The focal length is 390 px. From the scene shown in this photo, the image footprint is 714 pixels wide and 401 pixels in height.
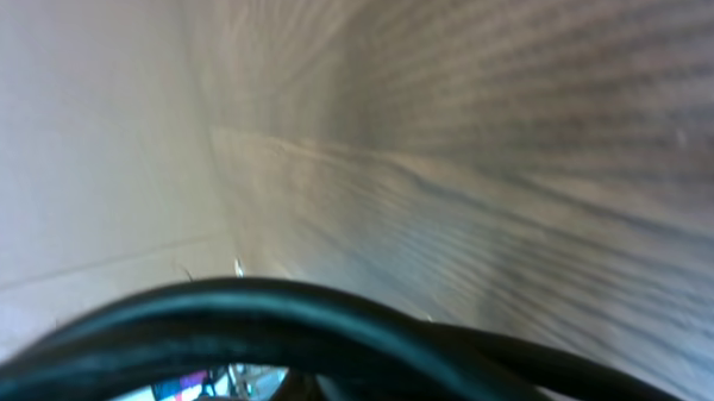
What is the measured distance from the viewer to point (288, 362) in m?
0.07

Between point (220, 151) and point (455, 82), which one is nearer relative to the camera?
point (455, 82)

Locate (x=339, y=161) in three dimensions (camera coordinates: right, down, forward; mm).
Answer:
(-11, -25, 245)

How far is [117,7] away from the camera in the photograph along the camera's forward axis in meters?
0.69

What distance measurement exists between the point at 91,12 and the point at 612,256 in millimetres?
861

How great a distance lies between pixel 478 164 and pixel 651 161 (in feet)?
0.18

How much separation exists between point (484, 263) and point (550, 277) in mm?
29

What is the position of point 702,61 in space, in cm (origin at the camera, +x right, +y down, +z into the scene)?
(7.0, -2.8, 7.8)

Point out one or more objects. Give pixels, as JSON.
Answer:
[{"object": "thick glossy arm cable", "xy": [277, 330]}]

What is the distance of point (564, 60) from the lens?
0.10 metres

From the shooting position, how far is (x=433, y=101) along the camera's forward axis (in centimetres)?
15.3

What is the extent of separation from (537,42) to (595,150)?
3.5 cm

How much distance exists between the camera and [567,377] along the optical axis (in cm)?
8.1

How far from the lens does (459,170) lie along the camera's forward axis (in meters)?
0.15

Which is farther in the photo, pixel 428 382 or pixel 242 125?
pixel 242 125

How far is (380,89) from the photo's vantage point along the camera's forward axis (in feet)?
0.61

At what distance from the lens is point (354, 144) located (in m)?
0.22

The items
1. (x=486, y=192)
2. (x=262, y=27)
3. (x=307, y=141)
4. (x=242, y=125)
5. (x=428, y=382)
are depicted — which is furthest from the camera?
(x=242, y=125)
